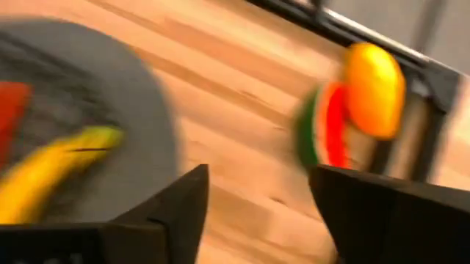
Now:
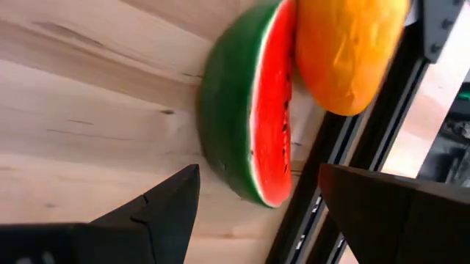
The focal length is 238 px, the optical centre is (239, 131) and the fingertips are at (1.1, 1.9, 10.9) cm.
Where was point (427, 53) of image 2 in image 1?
[440, 108]
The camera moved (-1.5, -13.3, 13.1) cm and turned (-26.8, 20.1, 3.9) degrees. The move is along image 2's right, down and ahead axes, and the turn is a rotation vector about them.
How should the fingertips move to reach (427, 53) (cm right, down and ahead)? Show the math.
In image 1: (440, 108)
Lens distortion: small
Without the rotation = (440, 108) rotated by (26.8, -20.1, -3.9) degrees = (340, -13)
Parallax in x = 340 - 427 = -87 px
Pixels from centre = 340 - 239 = 101 px
Depth = (focal length * move right - pixels from centre * move ahead) / parallax = (238 * (-1.5) - 101 * 13.1) / (-87) = (-357 - 1323.1) / (-87) = -1680.1 / (-87) = 19.3 cm
Right of the camera ≈ 15.5 cm
Down from the camera ≈ -6.4 cm
From the fingertips = (right, down, depth) - fingertips = (15.5, -6.4, 19.3) - (1.1, 1.9, 10.9) = (14.4, -8.3, 8.4) cm
Between the fingers? no
